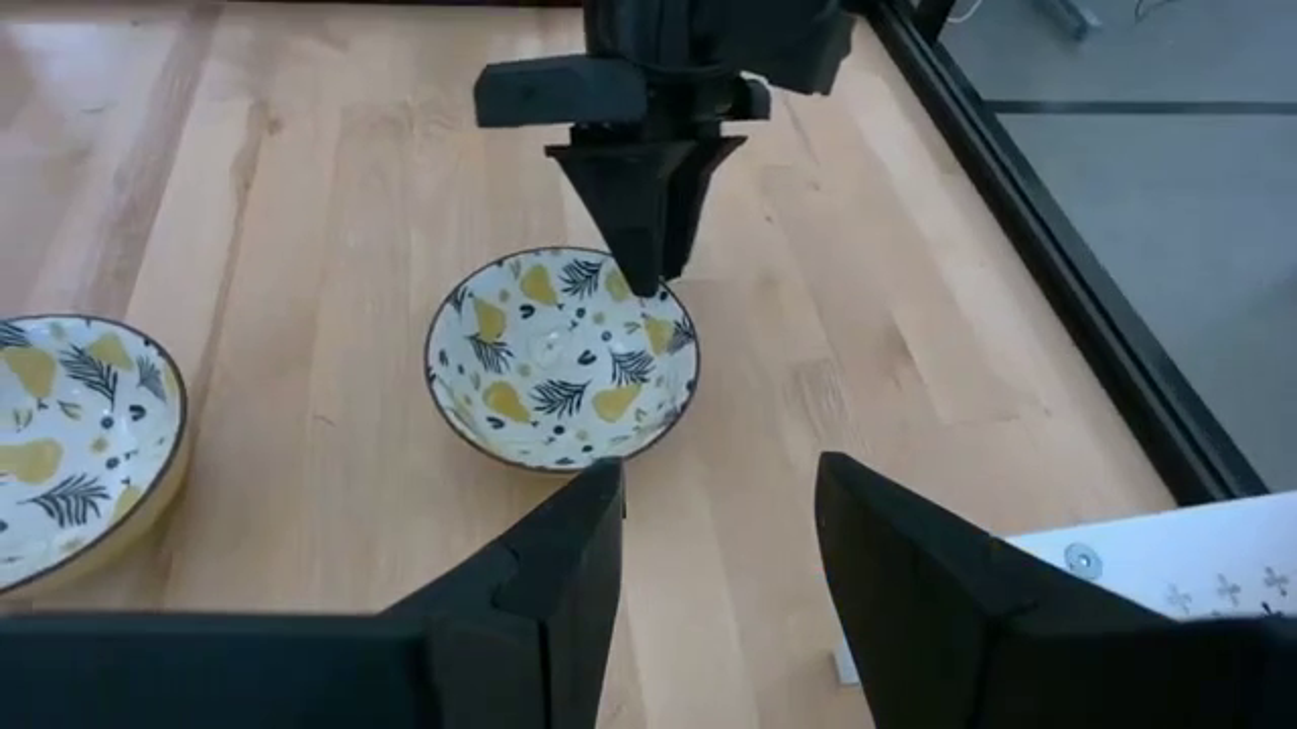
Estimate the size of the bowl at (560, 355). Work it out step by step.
Real size ≈ 12.1 cm
Edge pixels: (426, 360), (698, 360)
Size in pixels = 698 - 426 = 272 px
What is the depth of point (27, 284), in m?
0.34
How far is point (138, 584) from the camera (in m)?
0.27
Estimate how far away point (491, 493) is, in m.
0.30
